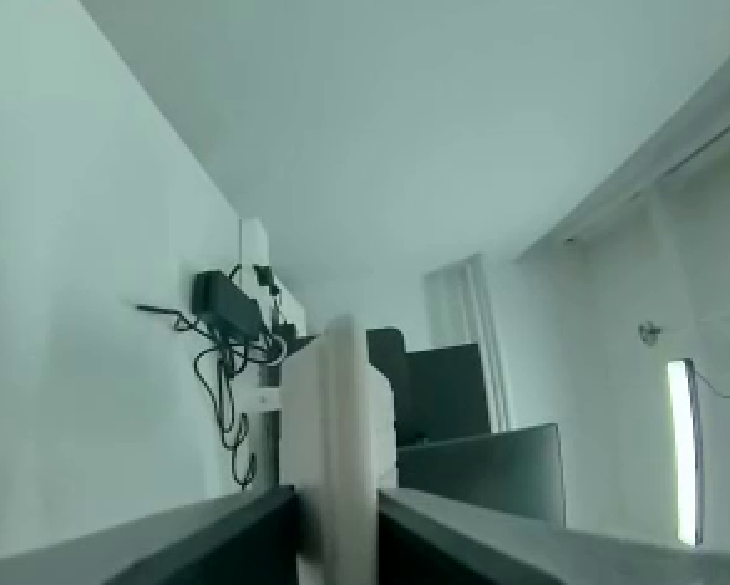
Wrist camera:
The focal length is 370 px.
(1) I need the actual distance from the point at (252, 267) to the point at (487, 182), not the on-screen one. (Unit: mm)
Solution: Straight line: 1284mm.
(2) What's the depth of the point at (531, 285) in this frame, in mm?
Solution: The camera is 2412mm from the point at (531, 285).
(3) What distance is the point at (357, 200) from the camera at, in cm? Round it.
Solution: 148cm from the camera.
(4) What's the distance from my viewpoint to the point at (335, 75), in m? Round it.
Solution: The point at (335, 75) sits about 0.88m away.
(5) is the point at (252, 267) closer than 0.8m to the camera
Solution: Yes.
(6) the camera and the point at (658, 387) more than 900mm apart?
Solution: Yes.
